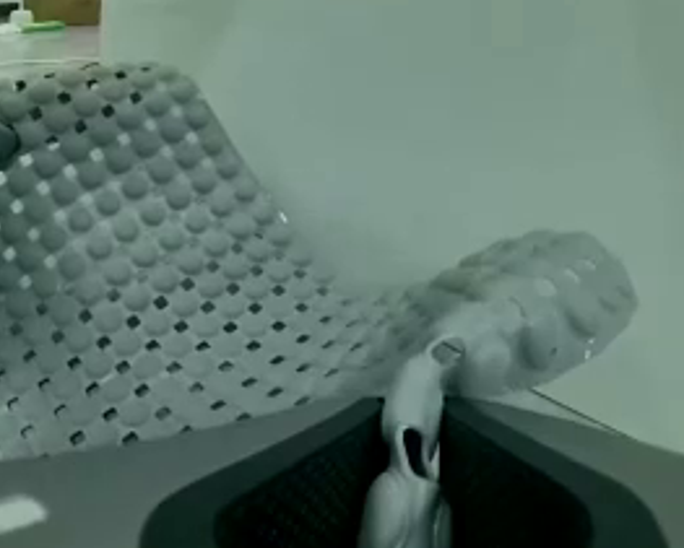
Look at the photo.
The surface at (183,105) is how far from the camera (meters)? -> 0.341 meters
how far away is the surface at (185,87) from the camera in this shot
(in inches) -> 13.5 inches
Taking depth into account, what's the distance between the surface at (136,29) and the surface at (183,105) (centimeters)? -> 25.8 centimeters
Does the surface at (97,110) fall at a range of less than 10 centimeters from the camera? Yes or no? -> no
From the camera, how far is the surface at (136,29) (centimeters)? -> 46.5 centimeters
